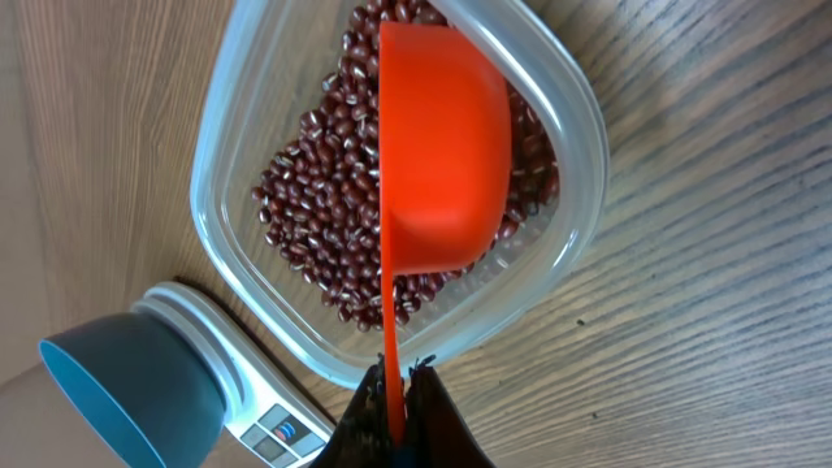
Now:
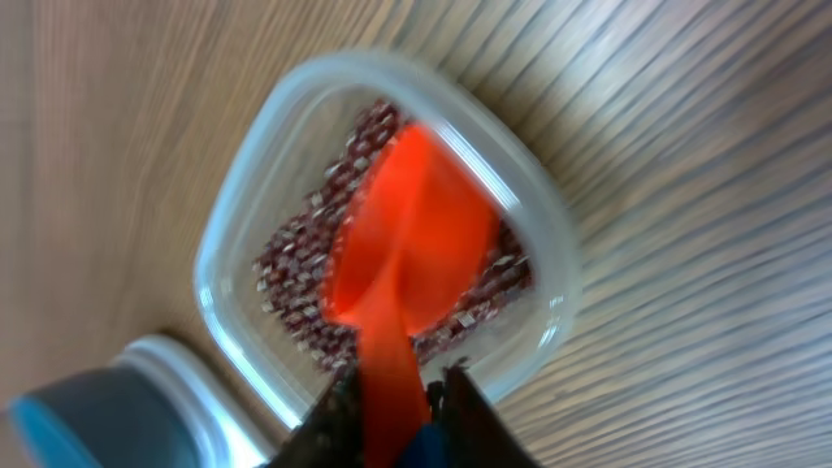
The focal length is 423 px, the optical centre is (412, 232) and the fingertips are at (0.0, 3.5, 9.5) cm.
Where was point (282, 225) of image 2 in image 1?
[278, 151]
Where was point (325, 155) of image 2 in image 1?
[316, 67]
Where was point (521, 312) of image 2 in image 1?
[540, 229]
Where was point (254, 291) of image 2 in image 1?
[255, 225]
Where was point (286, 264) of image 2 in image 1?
[286, 193]
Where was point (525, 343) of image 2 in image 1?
[535, 269]
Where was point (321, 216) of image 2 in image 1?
[320, 138]
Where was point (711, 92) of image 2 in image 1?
out of view
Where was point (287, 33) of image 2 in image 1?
out of view
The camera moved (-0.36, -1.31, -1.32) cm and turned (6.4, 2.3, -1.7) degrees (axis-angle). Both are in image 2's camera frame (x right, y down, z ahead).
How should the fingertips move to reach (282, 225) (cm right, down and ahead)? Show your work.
Same point in image 1: (278, 151)
Lens distortion: small
Without the rotation = (278, 151) rotated by (-6.4, -2.3, 1.7) degrees = (263, 194)
Disparity in y = 194 - 225 = -31 px
Pixels from centre = 194 - 232 = -38 px
Depth = (focal length * move down - pixels from centre * move ahead) / disparity = (423 * (-1.31) - (-38) * (-1.32)) / (-31) = (-554.13 - 50.16) / (-31) = -604.29 / (-31) = 19.5 cm
Right of the camera = (x - centre x) * depth / focal length = (282 - 412) * 19.5 / 423 = -6.0 cm
Down from the camera = (y - centre y) * depth / focal length = (225 - 232) * 19.5 / 423 = -0.3 cm
Offset = (right, down, depth) - fingertips = (-6.0, -0.3, 19.5) - (0.0, 3.5, 9.5) = (-6.0, -3.8, 10.0) cm
If I closed now, would that point be between the fingertips? no
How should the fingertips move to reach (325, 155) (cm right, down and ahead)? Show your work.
Same point in image 1: (316, 67)
Lens distortion: small
Without the rotation = (316, 67) rotated by (-6.4, -2.3, 1.7) degrees = (306, 115)
Disparity in y = 115 - 155 = -40 px
Pixels from centre = 115 - 232 = -117 px
Depth = (focal length * move down - pixels from centre * move ahead) / disparity = (423 * (-1.31) - (-117) * (-1.32)) / (-40) = (-554.13 - 154.44) / (-40) = -708.57 / (-40) = 17.7 cm
Right of the camera = (x - centre x) * depth / focal length = (325 - 412) * 17.7 / 423 = -3.6 cm
Down from the camera = (y - centre y) * depth / focal length = (155 - 232) * 17.7 / 423 = -3.2 cm
Offset = (right, down, depth) - fingertips = (-3.6, -3.2, 17.7) - (0.0, 3.5, 9.5) = (-3.6, -6.7, 8.2) cm
If I closed now, would that point be between the fingertips? no
